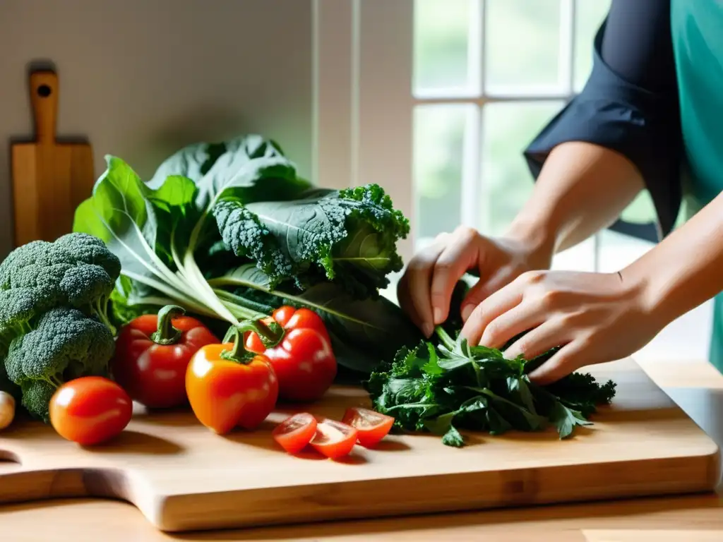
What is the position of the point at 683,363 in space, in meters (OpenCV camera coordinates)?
(0.54, 0.15, 1.52)

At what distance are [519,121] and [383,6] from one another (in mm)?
4830

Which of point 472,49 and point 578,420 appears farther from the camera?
point 472,49

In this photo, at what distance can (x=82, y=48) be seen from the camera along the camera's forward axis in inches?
62.6

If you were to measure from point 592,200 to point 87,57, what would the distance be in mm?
896

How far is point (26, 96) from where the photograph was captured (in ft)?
5.20

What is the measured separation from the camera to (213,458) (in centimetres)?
101

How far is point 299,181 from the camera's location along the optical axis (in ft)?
4.49

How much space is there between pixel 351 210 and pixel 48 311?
39 cm

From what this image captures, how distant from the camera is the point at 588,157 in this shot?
142cm

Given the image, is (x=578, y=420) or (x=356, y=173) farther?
(x=356, y=173)

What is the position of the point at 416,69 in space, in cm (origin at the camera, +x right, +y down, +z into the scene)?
(10, -38, 174)

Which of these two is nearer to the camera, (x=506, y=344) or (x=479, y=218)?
(x=506, y=344)

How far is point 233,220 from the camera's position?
48.3 inches

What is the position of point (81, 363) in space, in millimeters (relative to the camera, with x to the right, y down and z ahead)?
(-337, 111, 1097)

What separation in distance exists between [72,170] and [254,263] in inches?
18.4

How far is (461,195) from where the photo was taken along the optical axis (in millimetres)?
1873

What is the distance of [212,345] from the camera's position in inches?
44.1

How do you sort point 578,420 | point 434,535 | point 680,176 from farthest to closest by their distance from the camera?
point 680,176 > point 578,420 > point 434,535

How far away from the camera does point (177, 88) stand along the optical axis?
64.6 inches

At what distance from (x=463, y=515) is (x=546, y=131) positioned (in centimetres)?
76

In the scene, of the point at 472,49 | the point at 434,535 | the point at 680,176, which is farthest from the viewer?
the point at 472,49

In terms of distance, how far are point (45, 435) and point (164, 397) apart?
0.49 ft
